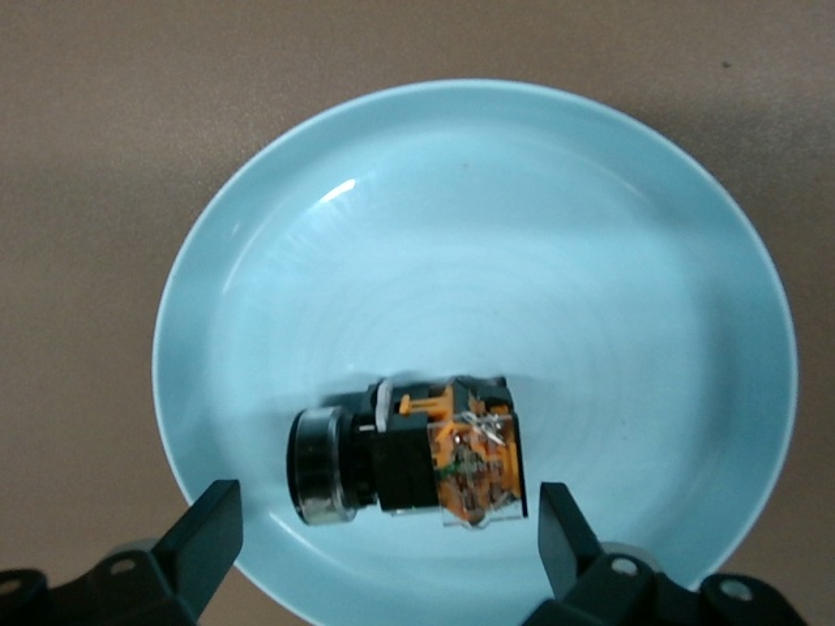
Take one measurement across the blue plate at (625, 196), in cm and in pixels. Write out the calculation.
Physical size ≈ 18.4 cm
Opposite edges: (153, 353), (796, 353)
Apparent size = 796 - 153 = 643 px
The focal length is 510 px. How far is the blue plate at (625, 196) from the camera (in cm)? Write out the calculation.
Depth = focal length * physical size / apparent size = 510 * 18.4 / 643 = 14.6 cm
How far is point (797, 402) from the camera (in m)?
0.162
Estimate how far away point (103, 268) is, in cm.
16.4
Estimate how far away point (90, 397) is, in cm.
17.9
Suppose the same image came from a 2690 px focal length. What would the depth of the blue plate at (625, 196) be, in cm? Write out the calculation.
Depth = focal length * physical size / apparent size = 2690 * 18.4 / 643 = 77.0 cm
